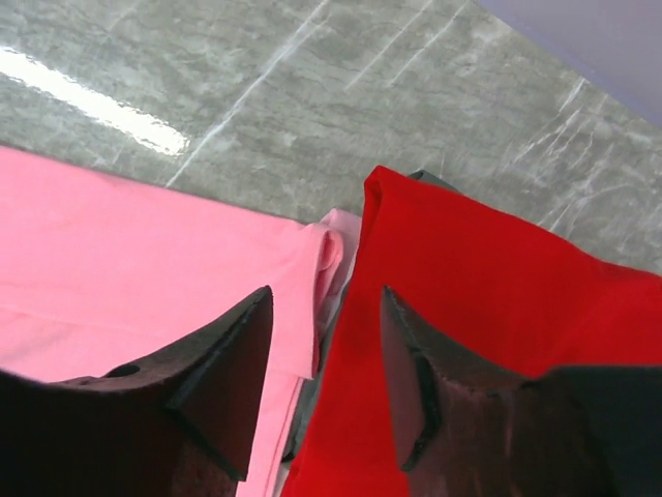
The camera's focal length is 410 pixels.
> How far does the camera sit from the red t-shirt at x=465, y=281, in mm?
219 millimeters
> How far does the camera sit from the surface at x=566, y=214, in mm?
291 millimeters
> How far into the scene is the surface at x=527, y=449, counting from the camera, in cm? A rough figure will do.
4 centimeters
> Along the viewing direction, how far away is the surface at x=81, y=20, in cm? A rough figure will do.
22 centimeters
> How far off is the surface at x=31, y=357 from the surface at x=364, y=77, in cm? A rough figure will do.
27 centimeters
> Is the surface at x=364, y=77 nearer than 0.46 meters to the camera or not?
Yes
